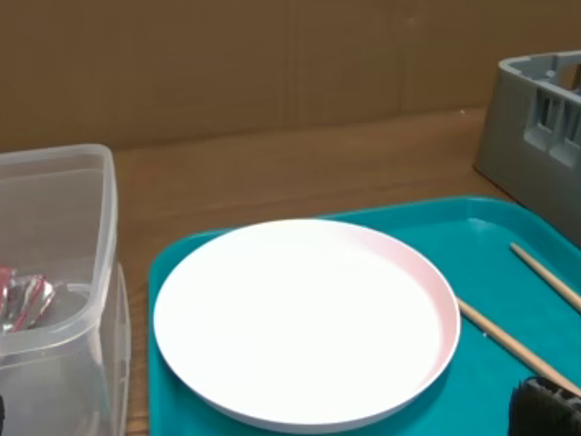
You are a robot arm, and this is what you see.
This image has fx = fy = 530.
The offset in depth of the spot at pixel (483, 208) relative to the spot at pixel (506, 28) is -19cm.
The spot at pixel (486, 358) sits 32cm from the camera.
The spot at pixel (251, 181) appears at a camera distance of 52cm.
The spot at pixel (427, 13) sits 60cm from the camera.
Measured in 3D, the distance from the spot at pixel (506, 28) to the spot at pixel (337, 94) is 22cm.
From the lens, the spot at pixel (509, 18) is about 63cm away.
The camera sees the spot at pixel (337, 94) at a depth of 62cm.
